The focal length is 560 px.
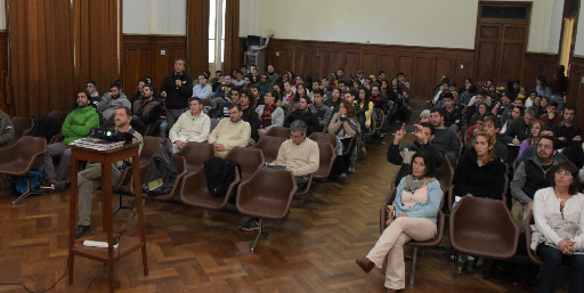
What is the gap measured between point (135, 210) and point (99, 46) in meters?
4.97

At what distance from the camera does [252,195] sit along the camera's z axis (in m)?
5.54

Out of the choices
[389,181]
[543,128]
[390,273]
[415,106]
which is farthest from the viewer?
[415,106]

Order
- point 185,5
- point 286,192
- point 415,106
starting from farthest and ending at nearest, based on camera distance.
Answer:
point 415,106
point 185,5
point 286,192

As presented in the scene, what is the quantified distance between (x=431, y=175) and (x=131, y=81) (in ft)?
25.6

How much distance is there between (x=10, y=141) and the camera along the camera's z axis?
22.9 feet

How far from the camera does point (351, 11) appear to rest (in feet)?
57.4

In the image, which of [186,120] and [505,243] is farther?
[186,120]

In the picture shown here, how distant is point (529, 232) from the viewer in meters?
4.54

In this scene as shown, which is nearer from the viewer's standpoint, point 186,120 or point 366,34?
point 186,120

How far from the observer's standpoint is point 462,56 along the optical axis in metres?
16.6

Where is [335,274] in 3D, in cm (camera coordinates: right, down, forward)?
(37, 109, 476)

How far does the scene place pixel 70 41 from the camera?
920 centimetres

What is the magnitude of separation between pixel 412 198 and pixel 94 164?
355 centimetres

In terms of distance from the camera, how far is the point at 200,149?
6394 mm

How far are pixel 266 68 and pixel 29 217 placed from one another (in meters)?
13.3

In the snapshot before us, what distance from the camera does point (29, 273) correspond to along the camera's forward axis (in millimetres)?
4468

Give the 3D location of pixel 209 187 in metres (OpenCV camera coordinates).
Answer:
(-0.83, 0.41, 5.57)

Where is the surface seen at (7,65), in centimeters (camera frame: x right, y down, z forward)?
(-422, -120, 824)

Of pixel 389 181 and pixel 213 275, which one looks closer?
pixel 213 275

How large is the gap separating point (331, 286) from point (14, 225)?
3.26 metres

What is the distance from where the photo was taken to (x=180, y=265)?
4.78m

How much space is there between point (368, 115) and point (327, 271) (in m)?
5.32
